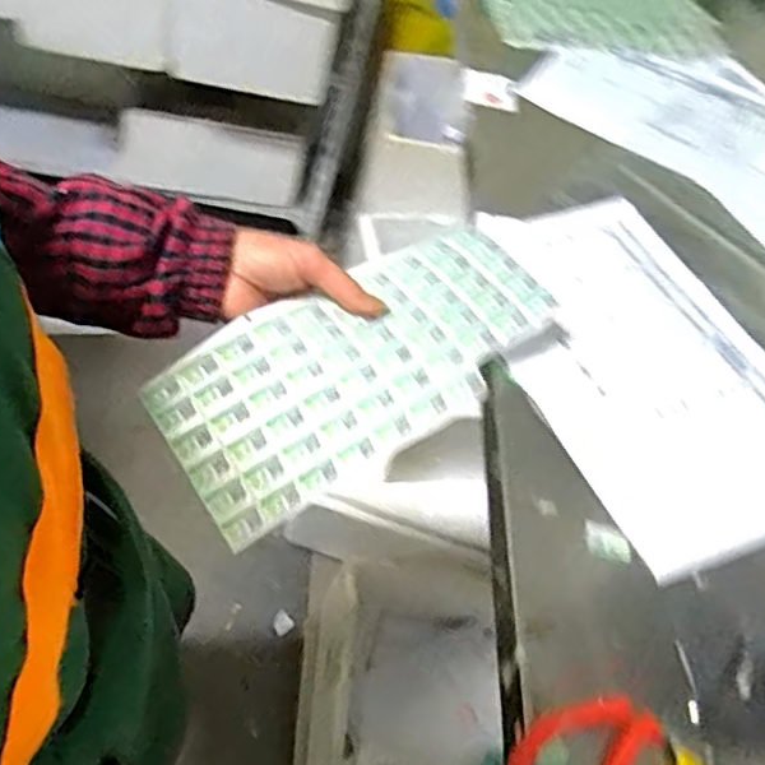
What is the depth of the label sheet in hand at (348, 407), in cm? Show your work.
Edge pixels: (184, 471), (534, 275)
True size ≈ 27.0 cm
Size in pixels = √((534 − 184)² + (471 − 275)²) = 401 px
Focal length ≈ 730 px
Distance = focal length × true size / size in pixels = 730 × 27.0 / 401 = 49.2 cm
